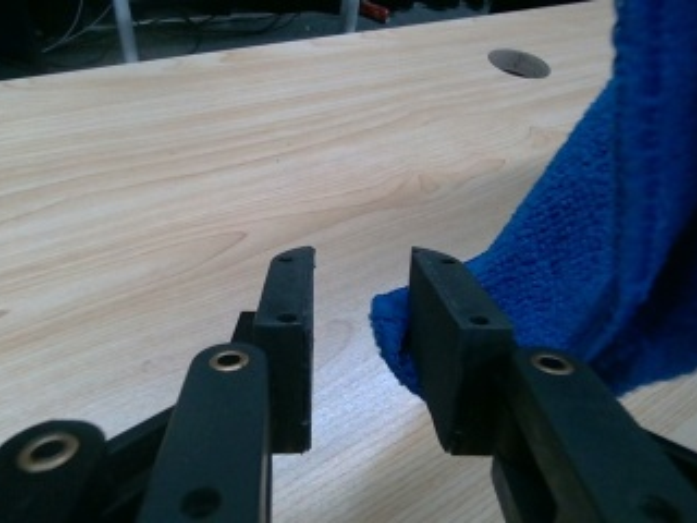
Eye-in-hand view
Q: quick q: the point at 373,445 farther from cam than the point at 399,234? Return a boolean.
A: false
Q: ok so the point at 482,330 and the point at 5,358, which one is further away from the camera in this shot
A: the point at 5,358
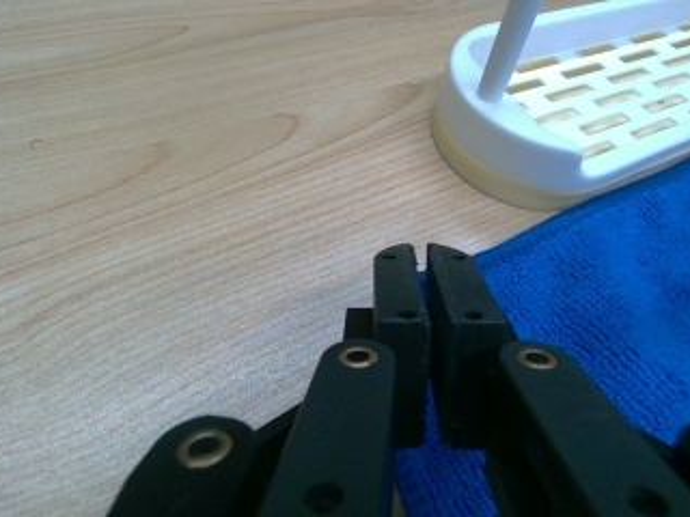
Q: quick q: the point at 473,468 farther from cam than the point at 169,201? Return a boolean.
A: false
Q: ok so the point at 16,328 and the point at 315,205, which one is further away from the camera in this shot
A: the point at 315,205
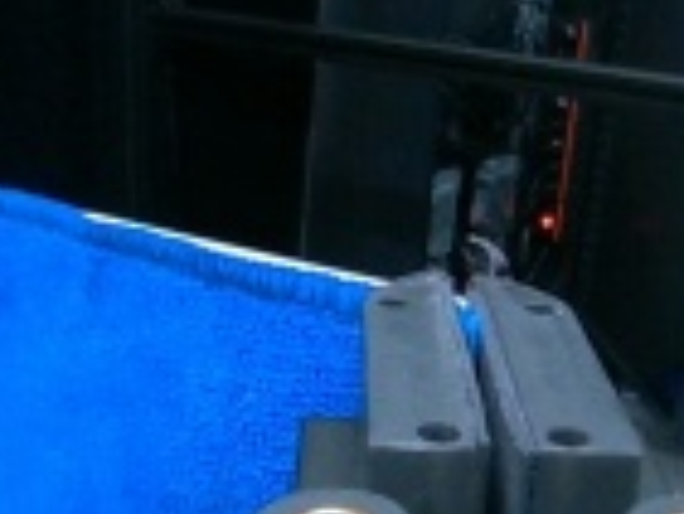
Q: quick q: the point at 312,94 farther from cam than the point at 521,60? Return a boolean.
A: true
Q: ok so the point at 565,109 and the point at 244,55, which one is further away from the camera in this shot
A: the point at 565,109
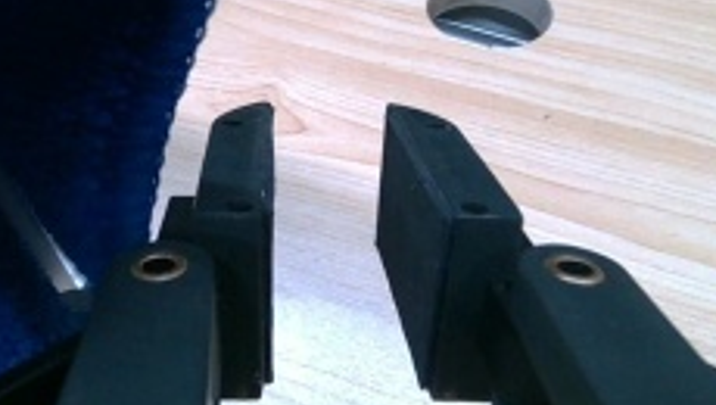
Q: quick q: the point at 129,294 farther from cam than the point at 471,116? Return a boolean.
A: false
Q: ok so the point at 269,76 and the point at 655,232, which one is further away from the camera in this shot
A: the point at 269,76
